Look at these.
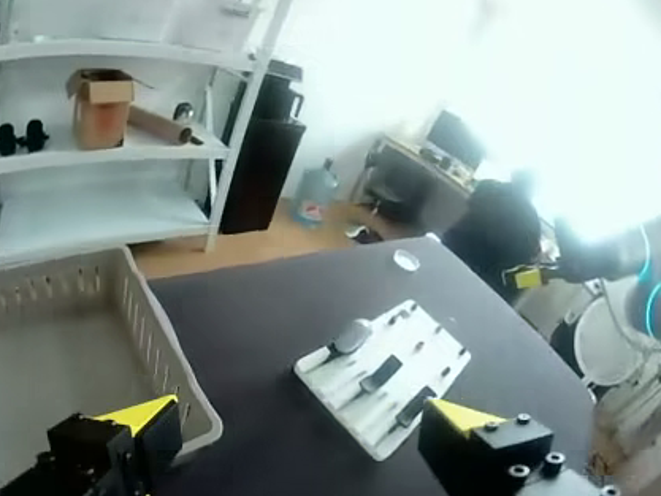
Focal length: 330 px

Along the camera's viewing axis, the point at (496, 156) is 2.67 metres out.
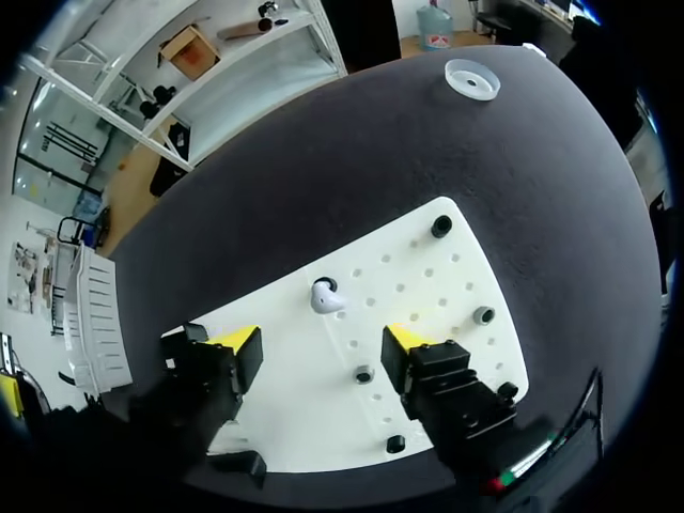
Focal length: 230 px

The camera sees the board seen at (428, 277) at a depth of 0.13 metres.
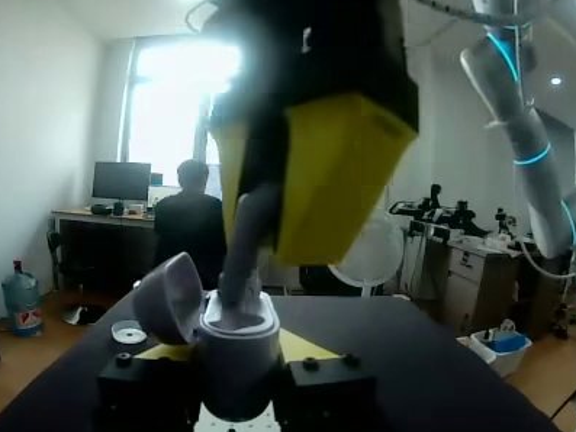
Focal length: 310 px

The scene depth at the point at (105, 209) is 2.01 metres.
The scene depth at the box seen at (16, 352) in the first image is 0.22 metres.
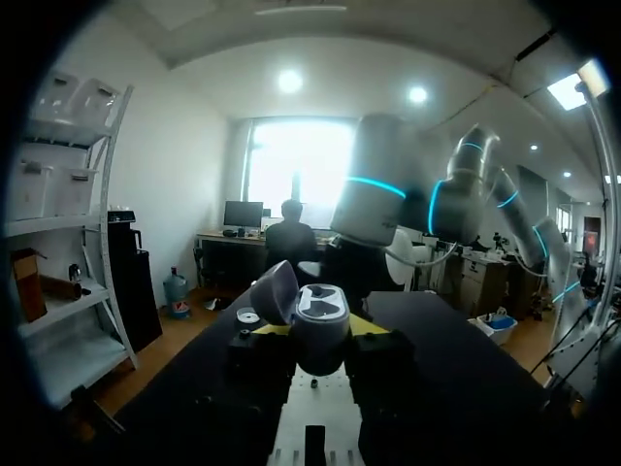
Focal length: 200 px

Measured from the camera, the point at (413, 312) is 0.53 metres away.
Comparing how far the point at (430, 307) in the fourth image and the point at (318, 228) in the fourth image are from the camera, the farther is the point at (318, 228) in the fourth image.
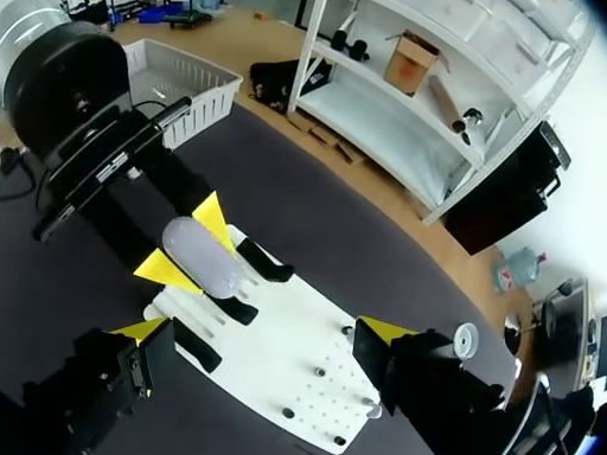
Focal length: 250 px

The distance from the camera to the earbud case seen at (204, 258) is 0.11 metres.
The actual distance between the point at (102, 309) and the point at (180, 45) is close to 2.71 metres.
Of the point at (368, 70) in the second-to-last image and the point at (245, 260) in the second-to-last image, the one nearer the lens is the point at (368, 70) in the second-to-last image.
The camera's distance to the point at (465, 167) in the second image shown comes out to 0.14 metres.
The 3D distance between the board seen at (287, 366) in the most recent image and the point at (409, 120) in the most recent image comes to 1.82 metres.
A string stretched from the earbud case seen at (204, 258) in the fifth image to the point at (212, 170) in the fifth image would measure 0.26 metres.
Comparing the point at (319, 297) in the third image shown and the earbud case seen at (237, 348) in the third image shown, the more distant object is the point at (319, 297) in the third image shown.
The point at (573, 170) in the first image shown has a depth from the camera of 2.19 metres.
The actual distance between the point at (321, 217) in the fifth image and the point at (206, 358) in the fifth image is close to 0.24 metres.
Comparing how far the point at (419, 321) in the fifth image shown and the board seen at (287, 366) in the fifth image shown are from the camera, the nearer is the board seen at (287, 366) in the fifth image shown.
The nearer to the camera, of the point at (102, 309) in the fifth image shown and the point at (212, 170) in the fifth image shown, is the point at (102, 309) in the fifth image shown.
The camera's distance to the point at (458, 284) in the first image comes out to 0.77 metres.
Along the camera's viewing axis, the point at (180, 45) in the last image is 1.82 metres out.
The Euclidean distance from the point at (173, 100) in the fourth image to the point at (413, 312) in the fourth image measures 2.47 metres.
